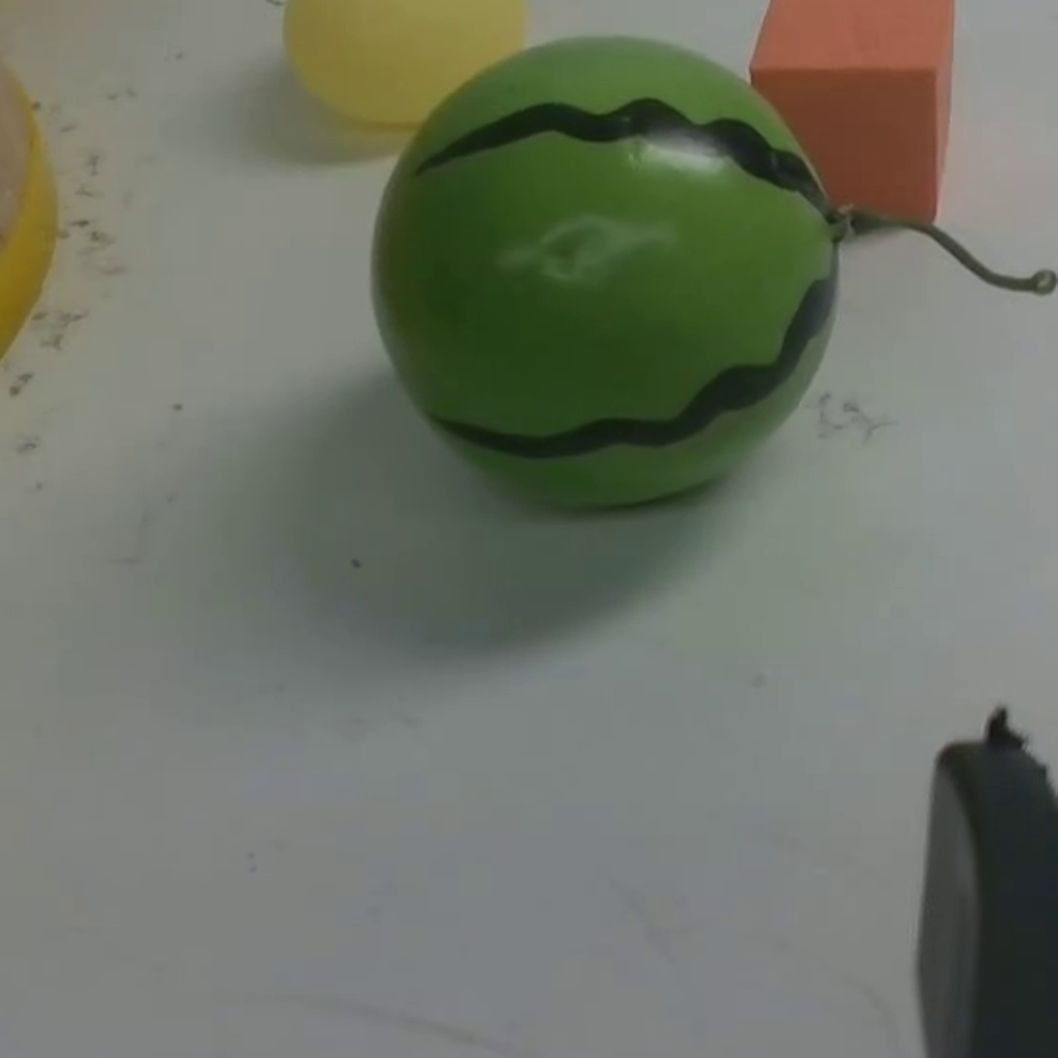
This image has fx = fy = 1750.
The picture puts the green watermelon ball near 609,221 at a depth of 0.255 metres.
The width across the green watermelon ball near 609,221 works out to 0.073 metres.
